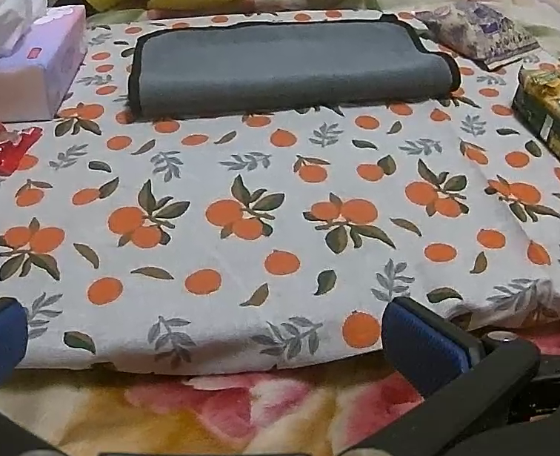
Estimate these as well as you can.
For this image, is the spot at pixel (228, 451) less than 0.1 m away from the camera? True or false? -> False
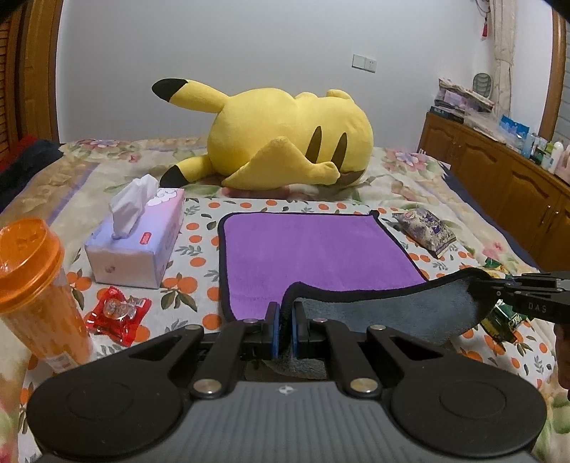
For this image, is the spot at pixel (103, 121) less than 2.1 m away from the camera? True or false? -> True
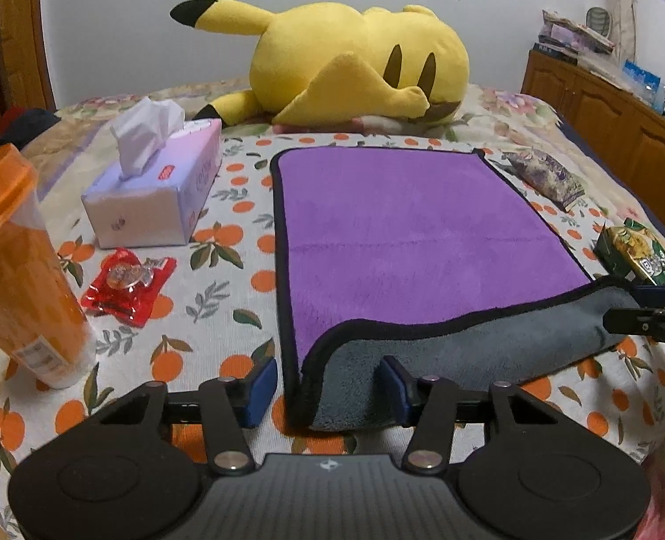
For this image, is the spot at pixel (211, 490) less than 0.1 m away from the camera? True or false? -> True
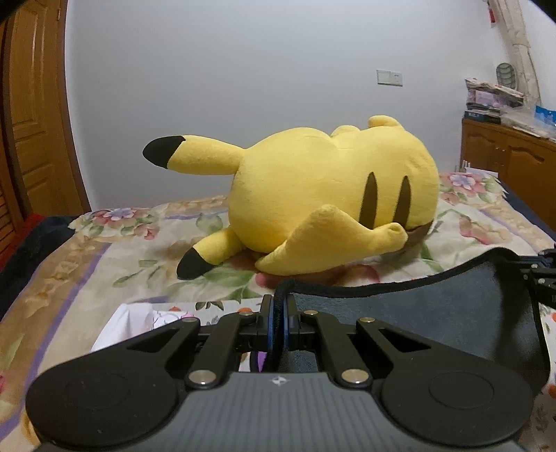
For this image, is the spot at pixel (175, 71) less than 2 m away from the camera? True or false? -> True
